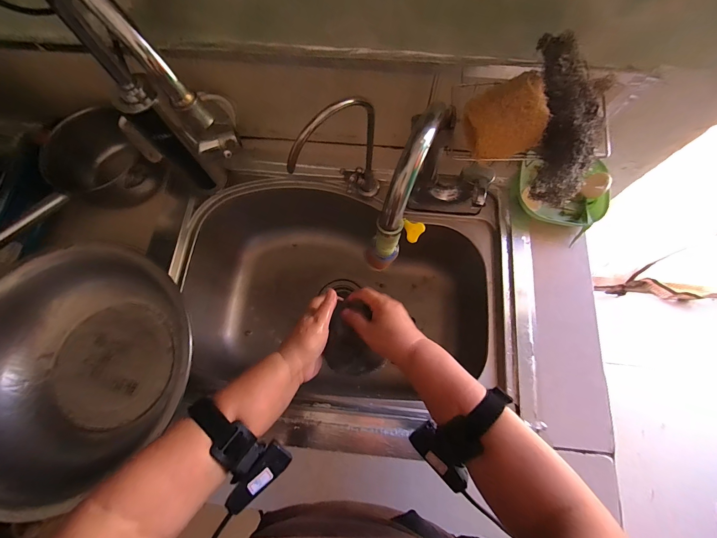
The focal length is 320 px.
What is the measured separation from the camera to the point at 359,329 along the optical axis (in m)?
0.40

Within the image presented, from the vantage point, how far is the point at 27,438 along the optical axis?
42.6 centimetres

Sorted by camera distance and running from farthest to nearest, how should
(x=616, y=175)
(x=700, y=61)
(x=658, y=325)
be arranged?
(x=658, y=325), (x=616, y=175), (x=700, y=61)

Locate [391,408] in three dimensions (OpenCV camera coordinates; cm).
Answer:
(4.9, 20.7, 47.0)

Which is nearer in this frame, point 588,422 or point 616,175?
point 588,422

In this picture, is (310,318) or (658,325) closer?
(310,318)

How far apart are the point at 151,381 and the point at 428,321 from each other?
519 mm

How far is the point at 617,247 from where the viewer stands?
1.24 meters

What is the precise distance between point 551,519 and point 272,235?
26.67 inches

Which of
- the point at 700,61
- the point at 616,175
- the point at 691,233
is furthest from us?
the point at 691,233

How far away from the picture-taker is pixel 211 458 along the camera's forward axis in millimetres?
293

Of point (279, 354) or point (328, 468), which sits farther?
point (328, 468)

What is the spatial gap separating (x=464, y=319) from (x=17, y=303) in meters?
0.74

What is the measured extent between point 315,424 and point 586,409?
15.32 inches

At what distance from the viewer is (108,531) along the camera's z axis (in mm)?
234

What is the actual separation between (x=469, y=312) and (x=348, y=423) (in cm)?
34.2

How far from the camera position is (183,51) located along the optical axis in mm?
439

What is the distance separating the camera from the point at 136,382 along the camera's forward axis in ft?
1.57

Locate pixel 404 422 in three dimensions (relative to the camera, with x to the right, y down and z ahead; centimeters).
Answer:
(6.6, 22.0, 45.2)

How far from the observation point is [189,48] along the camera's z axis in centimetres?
44.1

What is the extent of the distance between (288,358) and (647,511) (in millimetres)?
1569

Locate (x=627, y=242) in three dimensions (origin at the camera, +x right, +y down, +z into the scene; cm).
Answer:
(103.2, -10.1, 120.9)

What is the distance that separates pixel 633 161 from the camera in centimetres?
60.0
